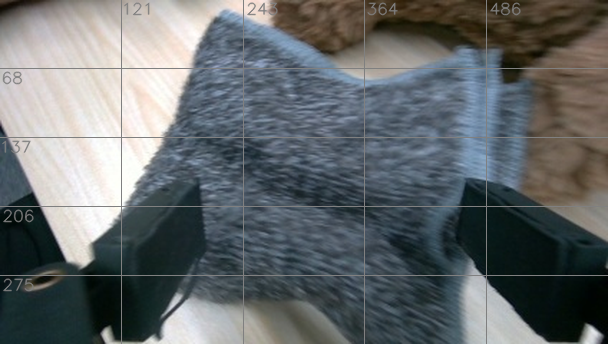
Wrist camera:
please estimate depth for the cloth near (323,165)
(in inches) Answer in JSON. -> {"estimate_in": 4.9}
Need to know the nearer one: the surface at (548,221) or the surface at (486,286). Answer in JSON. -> {"estimate": "surface at (548,221)"}
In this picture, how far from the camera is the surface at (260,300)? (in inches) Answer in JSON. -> {"estimate_in": 5.0}
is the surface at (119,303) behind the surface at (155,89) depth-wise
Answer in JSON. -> {"estimate": false}
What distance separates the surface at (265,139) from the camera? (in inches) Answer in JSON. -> {"estimate_in": 5.0}
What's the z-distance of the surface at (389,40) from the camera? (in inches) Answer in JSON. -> {"estimate_in": 7.3}
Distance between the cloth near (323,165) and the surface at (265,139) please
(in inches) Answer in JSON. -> {"estimate_in": 1.0}
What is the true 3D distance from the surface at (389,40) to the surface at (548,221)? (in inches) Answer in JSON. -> {"estimate_in": 5.9}
